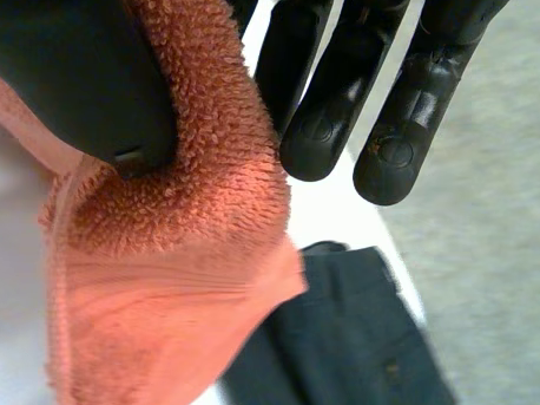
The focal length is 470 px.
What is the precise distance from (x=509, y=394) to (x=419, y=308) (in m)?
0.181

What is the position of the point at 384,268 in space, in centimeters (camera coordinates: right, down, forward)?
(11.8, 6.8, 48.7)

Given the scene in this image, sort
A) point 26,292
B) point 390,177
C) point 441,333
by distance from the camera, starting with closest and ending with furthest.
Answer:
point 390,177 → point 26,292 → point 441,333

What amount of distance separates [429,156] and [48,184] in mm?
538

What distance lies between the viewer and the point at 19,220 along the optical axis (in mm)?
260

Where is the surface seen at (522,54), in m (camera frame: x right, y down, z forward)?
(0.314, -0.183, 0.588)

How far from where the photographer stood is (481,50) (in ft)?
1.986

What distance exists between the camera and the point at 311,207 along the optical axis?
1.830 feet

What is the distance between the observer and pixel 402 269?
730 mm

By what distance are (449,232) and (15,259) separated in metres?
0.597

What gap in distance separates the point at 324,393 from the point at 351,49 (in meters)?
0.275

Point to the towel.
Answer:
[164, 312]

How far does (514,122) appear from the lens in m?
0.614

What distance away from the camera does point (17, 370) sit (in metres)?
0.232

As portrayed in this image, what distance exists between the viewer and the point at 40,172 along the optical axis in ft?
0.922

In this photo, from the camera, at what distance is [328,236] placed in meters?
0.565

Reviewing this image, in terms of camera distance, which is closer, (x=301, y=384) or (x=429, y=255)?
(x=301, y=384)

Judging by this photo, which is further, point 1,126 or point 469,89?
point 469,89
